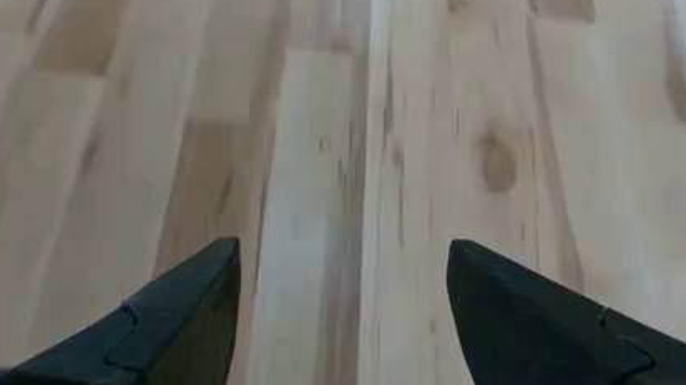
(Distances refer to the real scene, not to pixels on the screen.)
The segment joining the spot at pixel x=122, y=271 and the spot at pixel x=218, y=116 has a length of 0.085m.
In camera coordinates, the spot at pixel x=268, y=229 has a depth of 0.236m.
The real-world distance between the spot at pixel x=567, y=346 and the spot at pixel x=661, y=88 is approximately 0.280m.
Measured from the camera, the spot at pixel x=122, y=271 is 0.220m away.
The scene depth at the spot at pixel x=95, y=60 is 0.261m.
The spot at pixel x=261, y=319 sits 0.220m from the camera.
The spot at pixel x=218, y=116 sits 0.256m from the camera.
